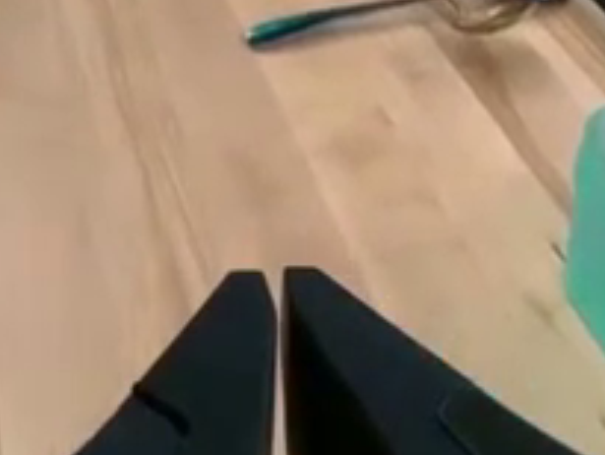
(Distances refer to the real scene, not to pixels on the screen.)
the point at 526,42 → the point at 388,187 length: 13 cm
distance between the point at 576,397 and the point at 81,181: 20 cm
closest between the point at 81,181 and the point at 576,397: the point at 576,397
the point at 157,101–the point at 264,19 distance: 8 cm
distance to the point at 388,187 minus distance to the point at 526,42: -8 cm
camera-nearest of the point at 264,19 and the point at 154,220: the point at 154,220
